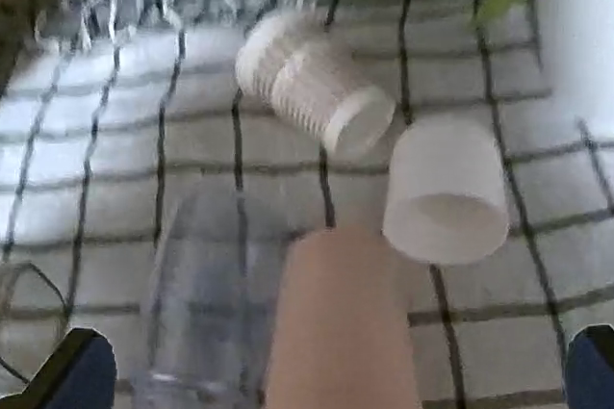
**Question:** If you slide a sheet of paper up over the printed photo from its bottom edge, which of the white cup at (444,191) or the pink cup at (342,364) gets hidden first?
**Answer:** the pink cup

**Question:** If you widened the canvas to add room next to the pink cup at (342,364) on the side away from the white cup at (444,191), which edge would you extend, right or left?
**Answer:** left

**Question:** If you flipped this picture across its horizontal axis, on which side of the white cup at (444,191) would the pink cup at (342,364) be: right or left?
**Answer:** left

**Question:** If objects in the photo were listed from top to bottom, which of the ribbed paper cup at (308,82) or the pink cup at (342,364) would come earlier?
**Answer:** the ribbed paper cup

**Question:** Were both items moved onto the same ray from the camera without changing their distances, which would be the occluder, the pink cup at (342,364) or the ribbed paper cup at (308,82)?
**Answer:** the pink cup

